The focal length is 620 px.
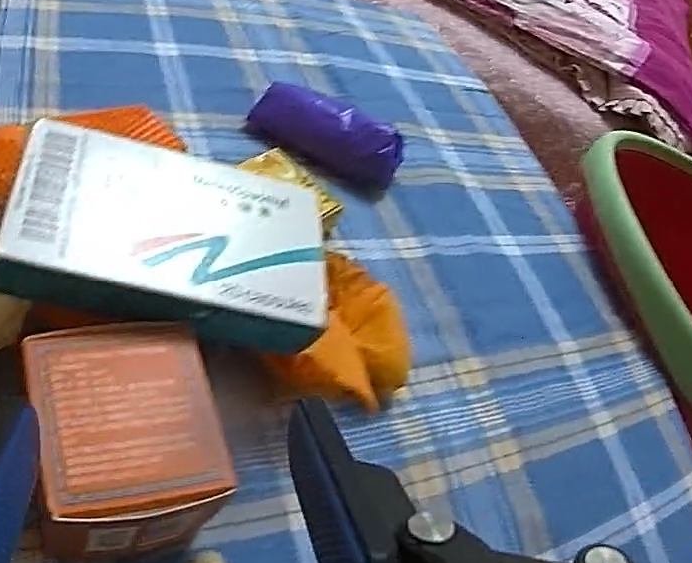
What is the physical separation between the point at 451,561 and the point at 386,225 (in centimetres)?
21.8

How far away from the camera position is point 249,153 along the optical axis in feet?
0.927

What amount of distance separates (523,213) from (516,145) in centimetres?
7.2

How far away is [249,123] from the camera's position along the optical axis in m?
0.296

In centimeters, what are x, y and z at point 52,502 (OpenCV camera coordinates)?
(-6.0, 4.8, 11.4)

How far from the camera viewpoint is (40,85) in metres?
0.258

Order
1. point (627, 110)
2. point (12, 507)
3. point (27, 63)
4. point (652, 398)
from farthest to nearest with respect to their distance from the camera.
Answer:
point (627, 110) > point (652, 398) > point (27, 63) > point (12, 507)

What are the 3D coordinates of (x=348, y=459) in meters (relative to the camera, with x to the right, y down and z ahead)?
(0.001, 0.030, 0.101)

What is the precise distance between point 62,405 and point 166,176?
0.069m

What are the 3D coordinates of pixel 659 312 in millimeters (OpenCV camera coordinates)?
(171, 18, 299)

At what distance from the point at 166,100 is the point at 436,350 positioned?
0.176m

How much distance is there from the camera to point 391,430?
0.706ft

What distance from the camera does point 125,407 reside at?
13.4 cm

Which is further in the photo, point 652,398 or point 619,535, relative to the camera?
point 652,398

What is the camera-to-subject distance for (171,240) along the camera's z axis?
15.3 cm

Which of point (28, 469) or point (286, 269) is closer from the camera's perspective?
point (28, 469)

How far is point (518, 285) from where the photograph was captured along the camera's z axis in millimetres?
296

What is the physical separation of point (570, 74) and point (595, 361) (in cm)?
59.2

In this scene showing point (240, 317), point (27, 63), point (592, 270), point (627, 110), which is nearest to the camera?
point (240, 317)

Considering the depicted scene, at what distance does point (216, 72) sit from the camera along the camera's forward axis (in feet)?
1.040

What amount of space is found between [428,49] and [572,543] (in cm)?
35.8

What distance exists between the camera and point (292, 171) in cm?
25.7
